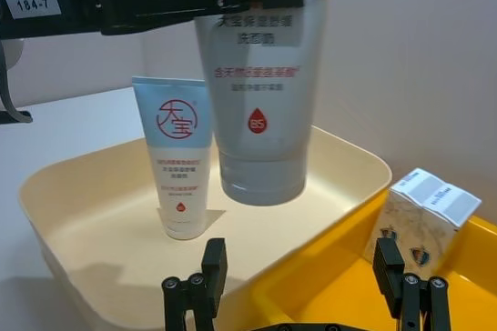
### From this photo, how wide is the tube near <173, 106>?
[A] 2.3 inches
[B] 1.4 inches
[A] 2.3 inches

### i need the depth for the tube near <173, 106>
[A] 6.3 inches
[B] 13.0 inches
[C] 1.5 inches
[D] 3.0 inches
[B] 13.0 inches

